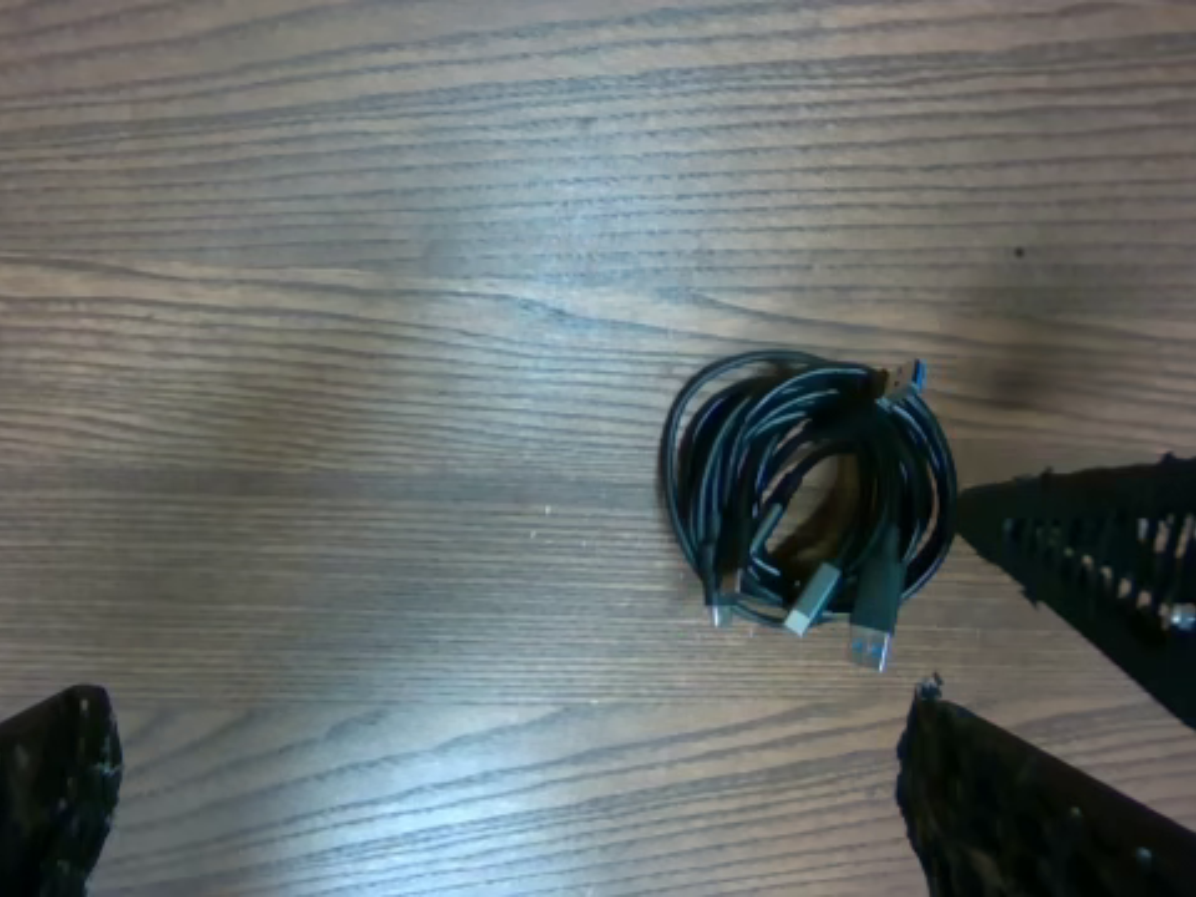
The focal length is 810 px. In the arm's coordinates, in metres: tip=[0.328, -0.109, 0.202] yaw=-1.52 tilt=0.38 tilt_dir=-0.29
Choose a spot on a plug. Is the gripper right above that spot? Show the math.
Plug: at (880, 581)
Spot straight below the gripper: (441, 482)
Gap right in the picture ≈ 0.145 m
Gap up in the picture ≈ -0.027 m
Picture right, in the arm's axes = (cos(yaw), sin(yaw)) = (cos(-1.52), sin(-1.52)) = (0.051, -0.999)
Picture up, in the arm's axes = (-sin(yaw), cos(yaw)) = (0.999, 0.051)
Move = gap right × picture right + gap up × picture up = 0.145 × (0.051, -0.999) + (-0.027) × (0.999, 0.051) = (-0.020, -0.146) m
Goal = tip + move = (0.328, -0.109) + (-0.020, -0.146) = (0.308, -0.255) m
Length of the move = √((-0.020)² + (-0.146)²) = 0.147 m
Lined up (within 0.02 m)? 0.147 ≥ 0.02, so no
